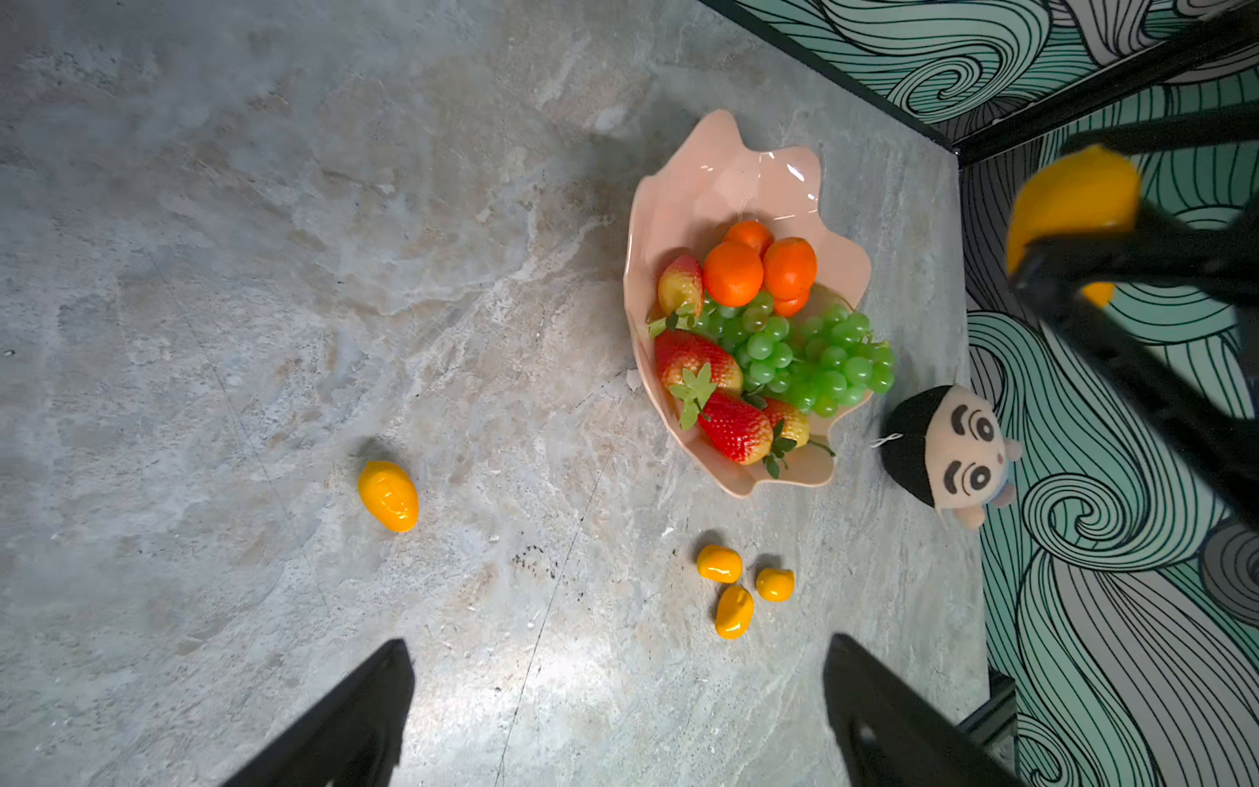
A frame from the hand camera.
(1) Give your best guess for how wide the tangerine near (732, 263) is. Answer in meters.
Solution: about 0.042 m
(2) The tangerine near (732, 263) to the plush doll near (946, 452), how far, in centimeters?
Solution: about 29.6 cm
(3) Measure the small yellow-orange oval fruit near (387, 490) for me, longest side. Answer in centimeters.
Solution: about 3.9 cm
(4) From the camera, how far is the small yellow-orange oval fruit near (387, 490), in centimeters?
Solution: about 22.4 cm
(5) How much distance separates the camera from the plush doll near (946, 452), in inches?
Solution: about 16.7 in
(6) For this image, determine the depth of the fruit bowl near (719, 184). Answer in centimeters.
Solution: about 33.3 cm
